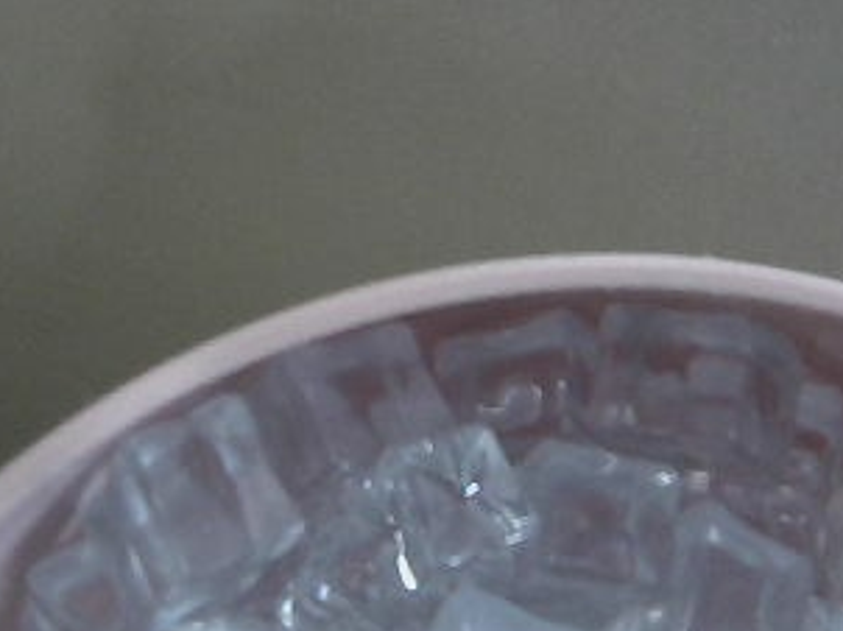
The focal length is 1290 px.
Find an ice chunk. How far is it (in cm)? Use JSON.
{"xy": [196, 503], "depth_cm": 17.4}
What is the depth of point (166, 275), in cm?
23.1
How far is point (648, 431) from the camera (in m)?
0.188
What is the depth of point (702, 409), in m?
0.187
